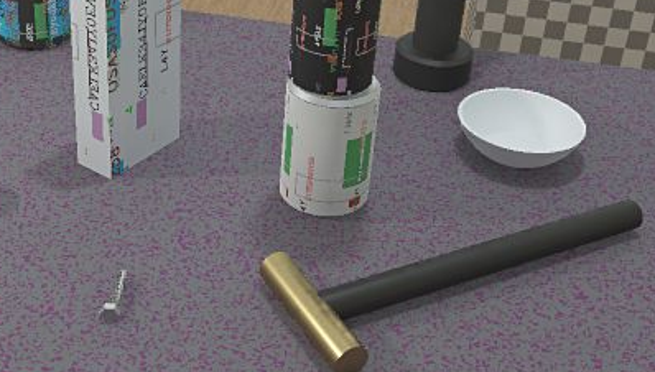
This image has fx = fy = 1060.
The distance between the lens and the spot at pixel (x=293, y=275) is 76 cm.
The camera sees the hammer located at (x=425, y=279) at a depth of 77 cm.
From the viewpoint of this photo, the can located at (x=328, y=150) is 82 cm away.
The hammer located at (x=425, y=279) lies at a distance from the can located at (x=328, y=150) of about 13 cm.
